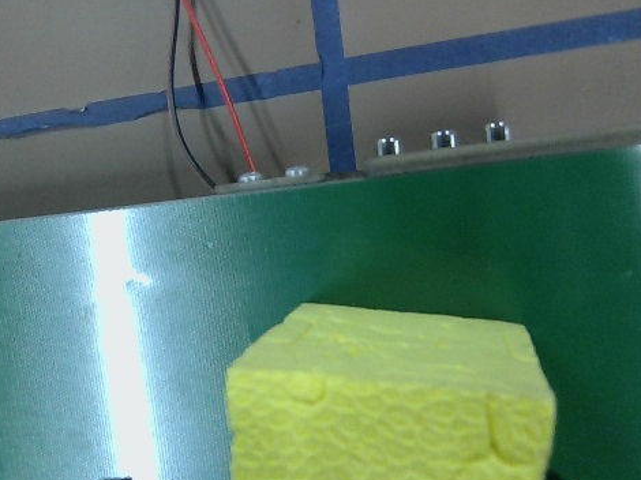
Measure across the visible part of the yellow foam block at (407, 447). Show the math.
Actual size: about 6.1 cm
Edge pixels: (233, 444), (550, 450)
Apparent size = sqrt((550 - 233)^2 + (450 - 444)^2) = 317 px
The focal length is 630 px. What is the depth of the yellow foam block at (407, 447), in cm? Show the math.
Depth = focal length * actual size / apparent size = 630 * 6.1 / 317 = 12.1 cm
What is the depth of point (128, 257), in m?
0.188
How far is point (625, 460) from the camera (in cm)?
16.0
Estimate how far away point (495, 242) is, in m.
0.160
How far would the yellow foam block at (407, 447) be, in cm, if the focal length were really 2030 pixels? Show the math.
Depth = focal length * actual size / apparent size = 2030 * 6.1 / 317 = 39.1 cm
